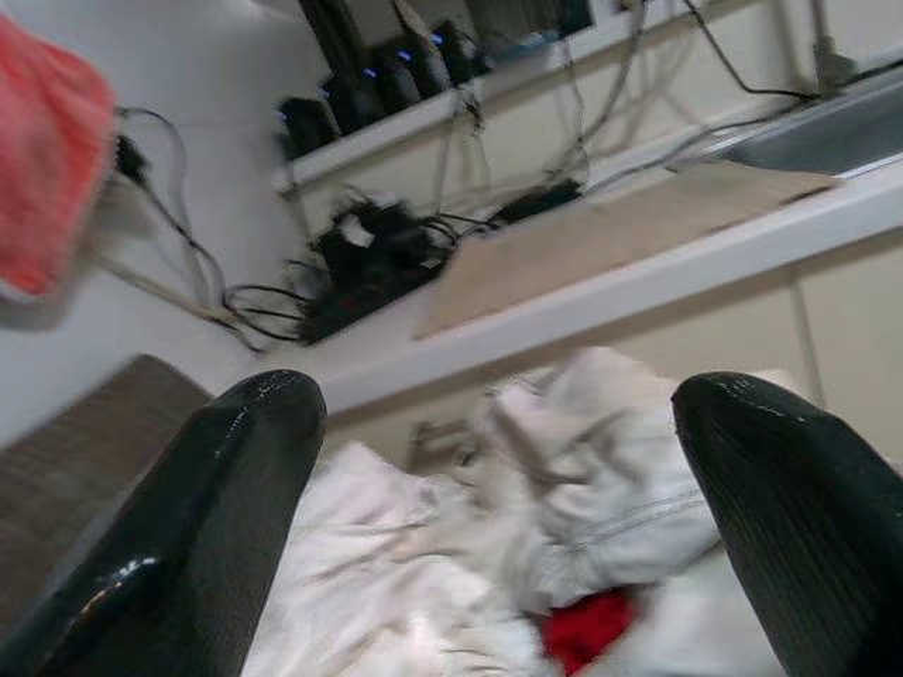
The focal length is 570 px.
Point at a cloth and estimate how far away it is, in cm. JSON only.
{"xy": [58, 113], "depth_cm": 44.9}
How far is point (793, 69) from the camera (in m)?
0.881
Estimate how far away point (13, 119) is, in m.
0.416
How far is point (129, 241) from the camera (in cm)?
63.1
